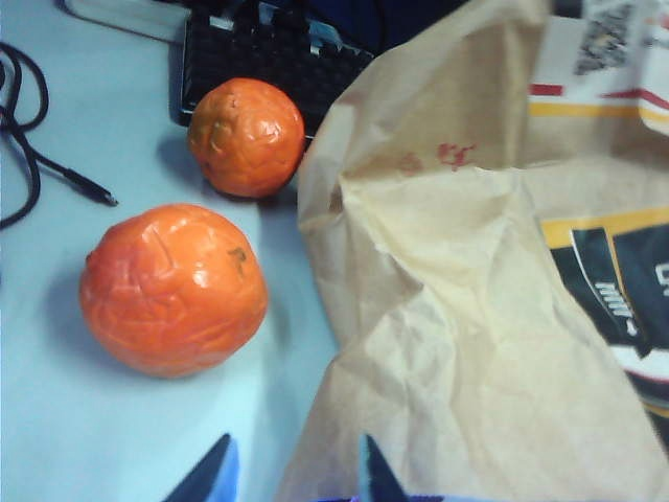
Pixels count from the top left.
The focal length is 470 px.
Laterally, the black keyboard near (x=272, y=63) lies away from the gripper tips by 6cm to the left.
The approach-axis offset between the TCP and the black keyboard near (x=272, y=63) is 38cm.
